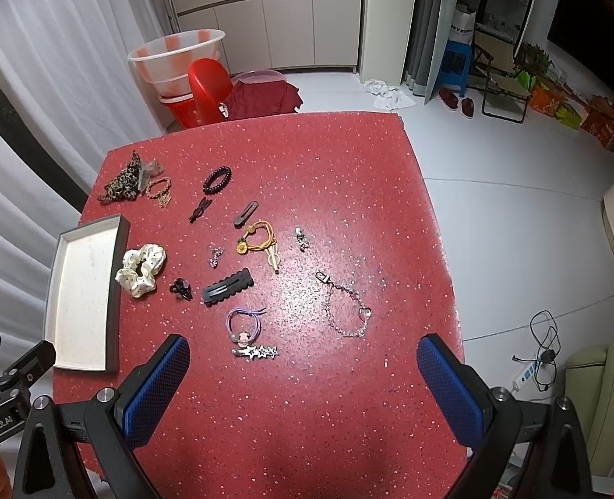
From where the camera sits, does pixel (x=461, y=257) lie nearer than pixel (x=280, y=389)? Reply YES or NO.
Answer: NO
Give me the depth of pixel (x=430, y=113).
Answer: As far as I can tell, pixel (x=430, y=113) is 4.7 ft from the camera.
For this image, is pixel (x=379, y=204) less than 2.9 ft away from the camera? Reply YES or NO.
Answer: YES
